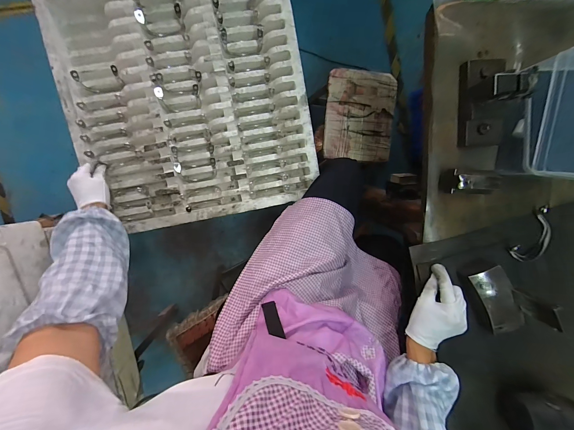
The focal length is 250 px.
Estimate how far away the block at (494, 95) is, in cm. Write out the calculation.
Opposite edges: (497, 59), (497, 145)
Physical size ≈ 13.1 cm
Apparent size = 145 − 59 = 86 px
Distance = focal length × physical size / apparent size = 250 × 13.1 / 86 = 38.1 cm
